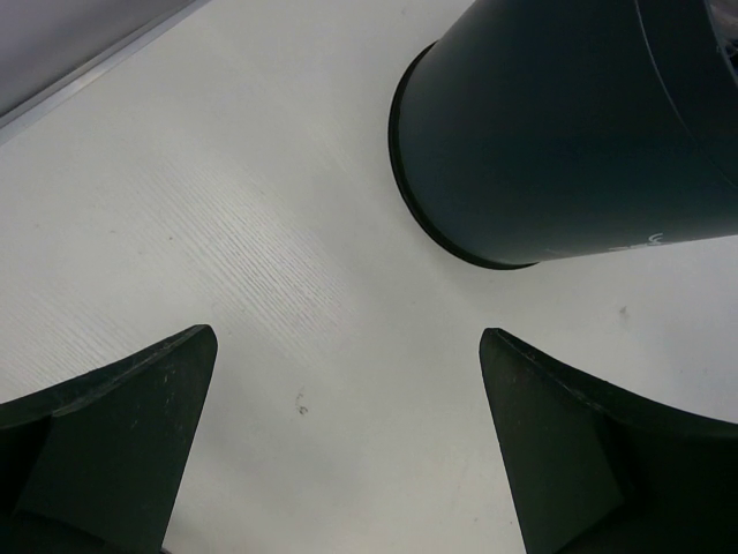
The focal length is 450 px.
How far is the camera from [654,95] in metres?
0.185

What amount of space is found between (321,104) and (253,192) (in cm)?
9.6

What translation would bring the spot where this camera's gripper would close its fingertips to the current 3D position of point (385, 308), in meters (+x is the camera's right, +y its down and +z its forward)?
(0.024, 0.004, 0.238)

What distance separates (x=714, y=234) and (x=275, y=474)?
0.330m

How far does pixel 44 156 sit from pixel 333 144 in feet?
0.693

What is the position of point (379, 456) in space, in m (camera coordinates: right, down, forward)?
(0.013, 0.145, 0.379)

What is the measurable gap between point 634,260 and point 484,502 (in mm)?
300

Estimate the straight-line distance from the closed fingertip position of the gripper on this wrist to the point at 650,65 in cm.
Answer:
16.4

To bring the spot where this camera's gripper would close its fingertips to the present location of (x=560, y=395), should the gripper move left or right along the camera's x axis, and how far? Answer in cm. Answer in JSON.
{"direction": "right", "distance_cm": 4.4}

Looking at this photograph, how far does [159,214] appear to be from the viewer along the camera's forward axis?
13.12 inches

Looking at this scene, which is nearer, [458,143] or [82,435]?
[82,435]

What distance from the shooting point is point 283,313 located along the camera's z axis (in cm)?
35.9

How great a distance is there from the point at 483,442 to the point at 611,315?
0.643 ft

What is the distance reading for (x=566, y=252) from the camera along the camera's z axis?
0.322 meters

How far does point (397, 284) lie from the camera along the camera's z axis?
0.392 meters

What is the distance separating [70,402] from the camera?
8.3 centimetres

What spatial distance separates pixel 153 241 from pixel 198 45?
0.518 feet

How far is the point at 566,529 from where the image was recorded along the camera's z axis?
0.287ft

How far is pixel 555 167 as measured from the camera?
24.9 cm

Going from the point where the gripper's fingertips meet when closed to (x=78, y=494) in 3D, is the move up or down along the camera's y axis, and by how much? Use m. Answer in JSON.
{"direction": "down", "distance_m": 0.021}

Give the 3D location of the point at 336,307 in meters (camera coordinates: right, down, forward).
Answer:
(-0.023, 0.019, 0.373)

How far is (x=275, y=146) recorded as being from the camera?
36.3 cm

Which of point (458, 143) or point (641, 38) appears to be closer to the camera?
point (641, 38)

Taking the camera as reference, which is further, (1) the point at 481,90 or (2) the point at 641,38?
(1) the point at 481,90

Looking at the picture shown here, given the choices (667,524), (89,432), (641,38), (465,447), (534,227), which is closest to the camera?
(667,524)

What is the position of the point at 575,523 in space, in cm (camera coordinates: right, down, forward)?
(4.0, 4.5, 8.4)

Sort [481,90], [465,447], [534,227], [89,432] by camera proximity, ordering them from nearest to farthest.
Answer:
1. [89,432]
2. [481,90]
3. [534,227]
4. [465,447]
